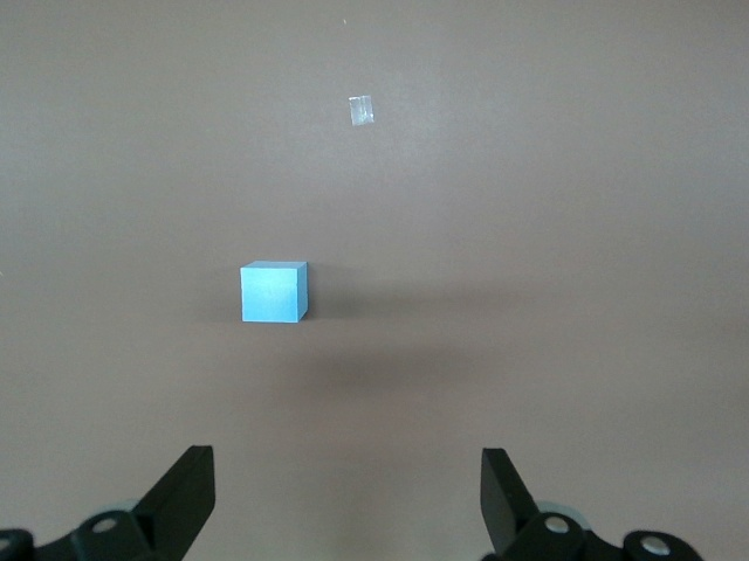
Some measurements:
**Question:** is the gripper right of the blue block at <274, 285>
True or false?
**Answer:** true

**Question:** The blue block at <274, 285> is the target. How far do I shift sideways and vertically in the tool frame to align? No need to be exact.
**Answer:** It's 0.10 m to the left and 0.03 m up.

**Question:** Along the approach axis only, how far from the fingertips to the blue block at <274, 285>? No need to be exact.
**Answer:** 0.32 m from the fingertips.

